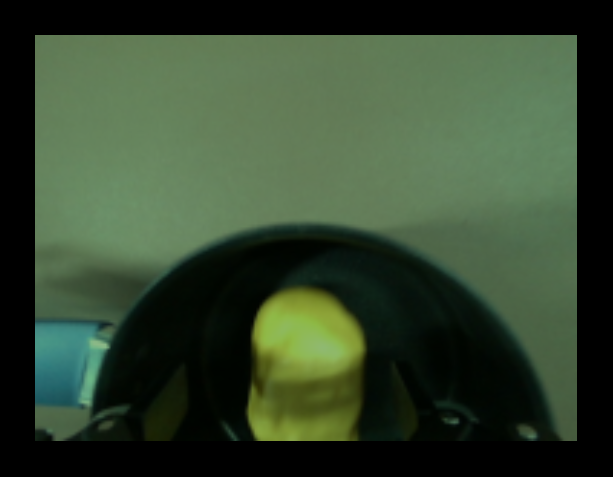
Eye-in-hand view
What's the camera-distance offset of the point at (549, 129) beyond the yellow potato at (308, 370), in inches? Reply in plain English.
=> Roughly 1.3 in.
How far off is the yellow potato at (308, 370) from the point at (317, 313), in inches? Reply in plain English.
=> The distance is about 1.0 in.
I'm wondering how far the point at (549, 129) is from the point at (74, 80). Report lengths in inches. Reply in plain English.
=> It comes to 11.0 in.
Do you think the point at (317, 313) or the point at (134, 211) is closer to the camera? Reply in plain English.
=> That would be the point at (317, 313).
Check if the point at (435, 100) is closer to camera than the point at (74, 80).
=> yes
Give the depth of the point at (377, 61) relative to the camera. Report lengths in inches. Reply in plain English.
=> Its depth is about 7.6 in.
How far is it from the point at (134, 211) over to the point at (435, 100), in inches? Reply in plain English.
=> About 7.4 in.
